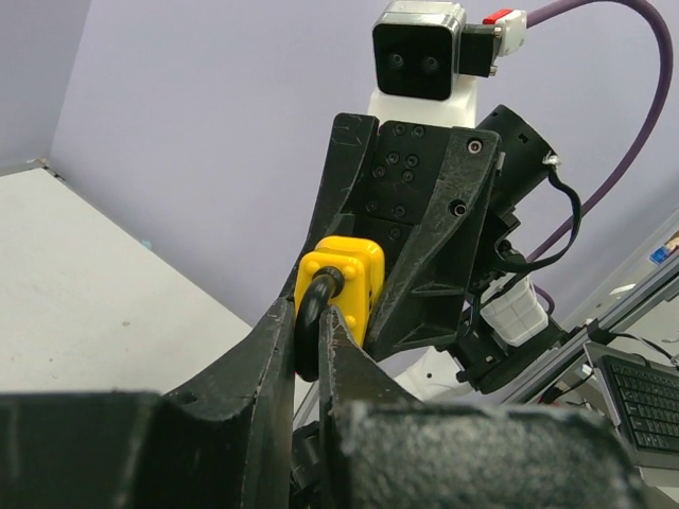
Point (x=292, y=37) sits 733 mm from the camera.
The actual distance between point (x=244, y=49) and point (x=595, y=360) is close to 715 mm.
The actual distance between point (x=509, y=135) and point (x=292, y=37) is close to 559 mm.
